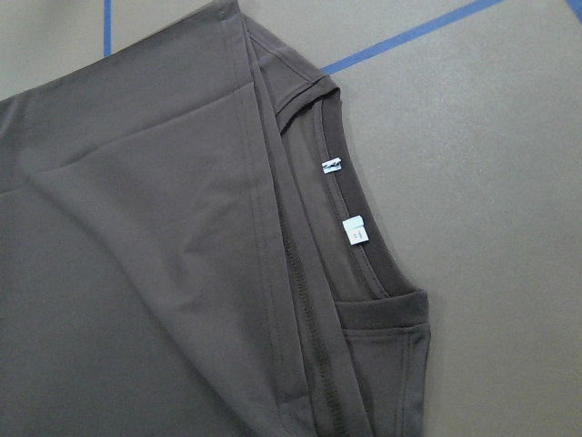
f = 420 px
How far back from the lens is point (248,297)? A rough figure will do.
The camera is 0.29 metres from point (248,297).

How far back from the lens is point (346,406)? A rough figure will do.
The camera is 0.24 metres from point (346,406).

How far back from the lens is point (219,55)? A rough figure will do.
The camera is 0.39 metres from point (219,55).

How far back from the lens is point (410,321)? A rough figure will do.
The camera is 0.25 metres from point (410,321).

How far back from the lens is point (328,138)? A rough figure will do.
The camera is 0.31 metres from point (328,138).

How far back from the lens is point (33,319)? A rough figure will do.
The camera is 0.35 metres from point (33,319).

